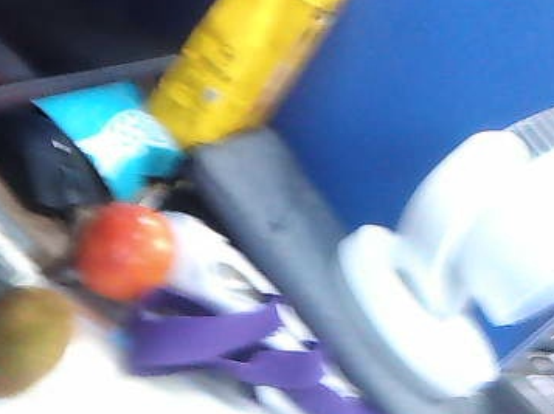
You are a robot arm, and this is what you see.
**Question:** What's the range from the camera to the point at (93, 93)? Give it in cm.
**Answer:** 64.9

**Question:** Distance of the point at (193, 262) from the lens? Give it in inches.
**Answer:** 22.0

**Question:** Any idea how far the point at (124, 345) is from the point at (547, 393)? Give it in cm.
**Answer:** 182.8

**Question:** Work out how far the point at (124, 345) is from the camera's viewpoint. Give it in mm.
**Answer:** 518

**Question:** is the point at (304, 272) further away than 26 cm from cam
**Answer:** Yes

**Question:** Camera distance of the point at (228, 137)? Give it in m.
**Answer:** 0.725

